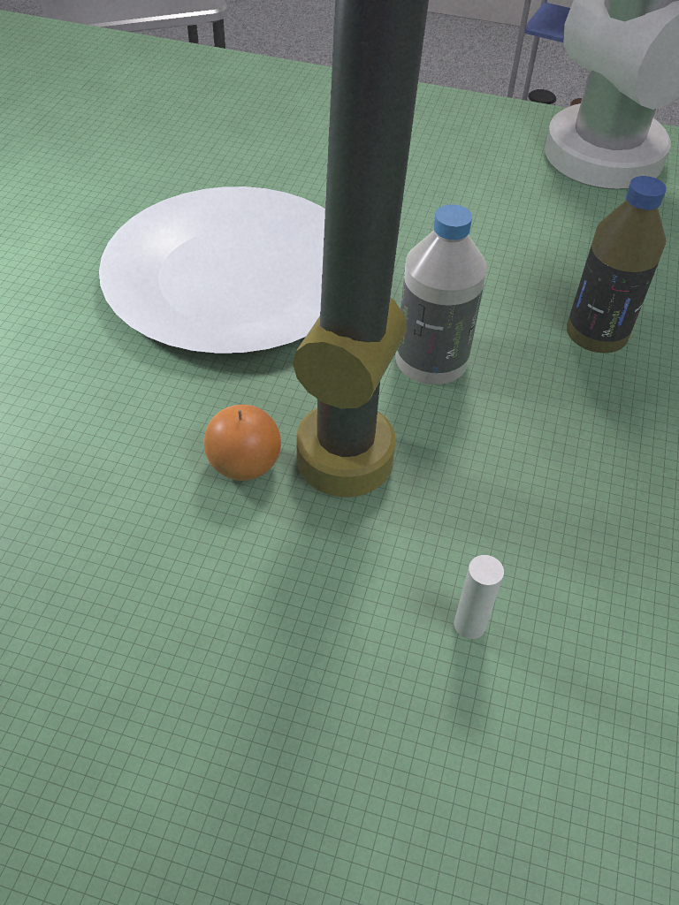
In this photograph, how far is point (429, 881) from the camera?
528 millimetres

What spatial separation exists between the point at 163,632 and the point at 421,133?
0.731 metres

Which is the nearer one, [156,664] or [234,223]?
[156,664]

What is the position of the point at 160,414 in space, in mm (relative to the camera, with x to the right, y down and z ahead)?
(-159, -34, 766)

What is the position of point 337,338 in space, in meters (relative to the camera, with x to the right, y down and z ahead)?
(-0.002, -0.079, 0.595)

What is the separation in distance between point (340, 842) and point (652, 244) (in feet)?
1.773

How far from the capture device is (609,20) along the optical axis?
904 millimetres

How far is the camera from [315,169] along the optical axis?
1.019 m

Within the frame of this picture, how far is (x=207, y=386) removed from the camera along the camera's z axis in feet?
2.588

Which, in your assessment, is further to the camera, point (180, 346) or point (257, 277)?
point (257, 277)

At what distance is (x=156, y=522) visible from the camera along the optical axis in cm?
69.2

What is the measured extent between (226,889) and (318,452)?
1.057 ft

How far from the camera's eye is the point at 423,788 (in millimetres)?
564

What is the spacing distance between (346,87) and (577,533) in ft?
1.309

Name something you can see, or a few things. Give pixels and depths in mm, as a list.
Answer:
- plate (218, 269): 889 mm

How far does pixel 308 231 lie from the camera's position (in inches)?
36.33

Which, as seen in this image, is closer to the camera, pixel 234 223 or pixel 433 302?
pixel 433 302

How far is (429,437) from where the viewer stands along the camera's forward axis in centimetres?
75.7
